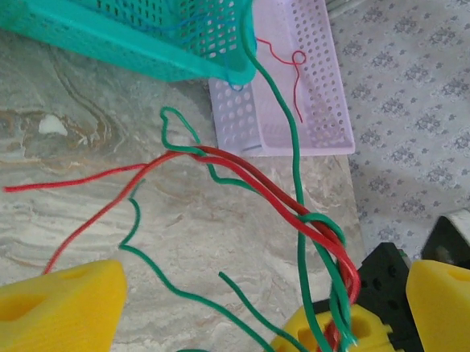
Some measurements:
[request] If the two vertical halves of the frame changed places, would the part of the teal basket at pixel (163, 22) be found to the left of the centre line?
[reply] no
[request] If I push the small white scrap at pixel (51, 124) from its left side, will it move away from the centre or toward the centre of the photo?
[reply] toward the centre
